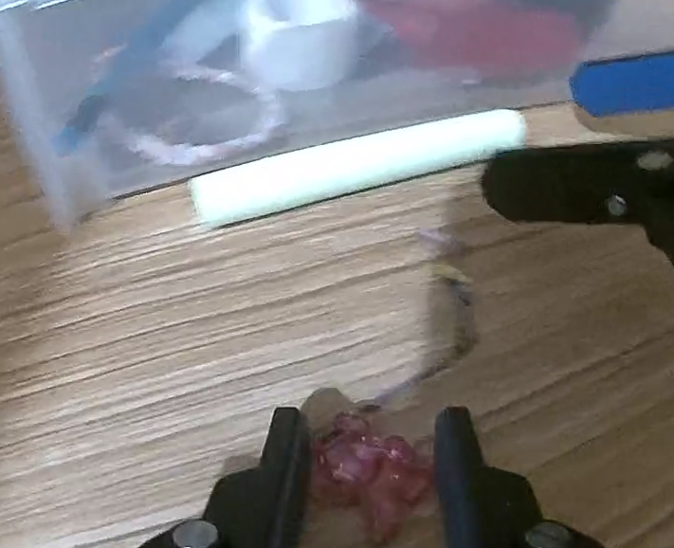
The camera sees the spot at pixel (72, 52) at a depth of 4.8 inches.
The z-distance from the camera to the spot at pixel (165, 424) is 5.2 inches.
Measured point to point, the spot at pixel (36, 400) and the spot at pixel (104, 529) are 1.5 inches apart.
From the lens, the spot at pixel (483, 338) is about 5.9 inches away.
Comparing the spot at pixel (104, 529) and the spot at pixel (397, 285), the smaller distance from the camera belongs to the spot at pixel (104, 529).
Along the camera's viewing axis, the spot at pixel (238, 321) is 5.9 inches out.
